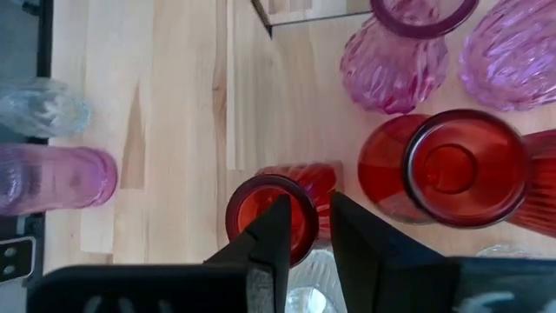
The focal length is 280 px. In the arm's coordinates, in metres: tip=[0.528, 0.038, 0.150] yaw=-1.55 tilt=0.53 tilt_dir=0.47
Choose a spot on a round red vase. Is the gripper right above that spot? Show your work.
Round red vase: at (451, 167)
Spot straight below the gripper: (310, 206)
Gap right in the picture: about 0.055 m
Gap up in the picture: about 0.015 m
Picture right, in the arm's axes = (cos(yaw), sin(yaw)) = (cos(-1.55), sin(-1.55)) = (0.021, -1.000)
Picture up, in the arm's axes = (-sin(yaw), cos(yaw)) = (1.000, 0.021)
Move = gap right * picture right + gap up * picture up = 0.055 * (0.021, -1.000) + 0.015 * (1.000, 0.021) = (0.016, -0.055) m
Goal = tip + move = (0.528, 0.038) + (0.016, -0.055) = (0.544, -0.017) m
Distance to move = sqrt(0.016^2 + (-0.055)^2) = 0.057 m
Lined up (within 0.02 m)? 0.057 >= 0.02, so no
